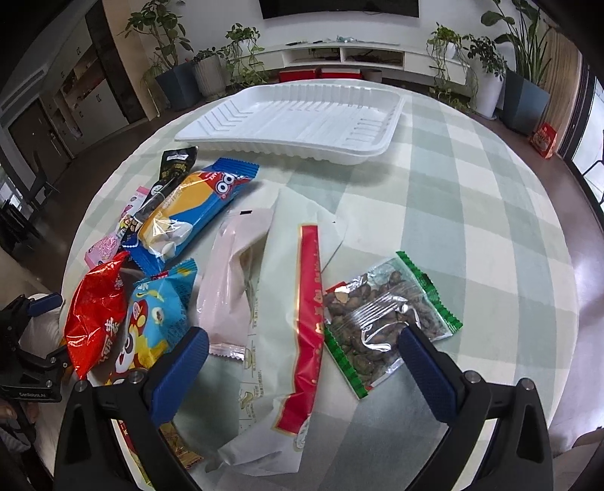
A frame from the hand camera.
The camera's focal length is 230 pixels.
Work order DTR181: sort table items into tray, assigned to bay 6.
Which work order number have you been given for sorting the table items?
Work order DTR181
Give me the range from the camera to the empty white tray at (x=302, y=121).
25.8 cm
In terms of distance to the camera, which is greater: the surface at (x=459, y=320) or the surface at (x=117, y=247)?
The surface at (x=117, y=247)
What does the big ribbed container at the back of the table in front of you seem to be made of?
It seems to be made of thin moulded plastic.
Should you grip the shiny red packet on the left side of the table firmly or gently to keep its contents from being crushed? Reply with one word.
Gently
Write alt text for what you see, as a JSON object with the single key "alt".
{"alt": "Assorted snack packets and a shallow container on a round table with a checked cloth, with potted plants in the room behind"}
